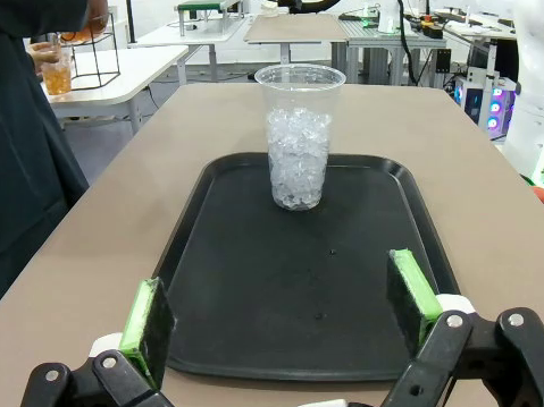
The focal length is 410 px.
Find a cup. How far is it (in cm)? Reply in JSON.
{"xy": [300, 92], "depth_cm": 37.3}
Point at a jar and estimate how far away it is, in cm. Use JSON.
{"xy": [95, 26], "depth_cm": 92.5}
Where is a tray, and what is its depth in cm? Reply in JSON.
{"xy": [275, 288], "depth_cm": 34.9}
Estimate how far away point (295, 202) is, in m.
0.447
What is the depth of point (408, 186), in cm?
47.3
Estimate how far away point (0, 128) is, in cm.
40.7
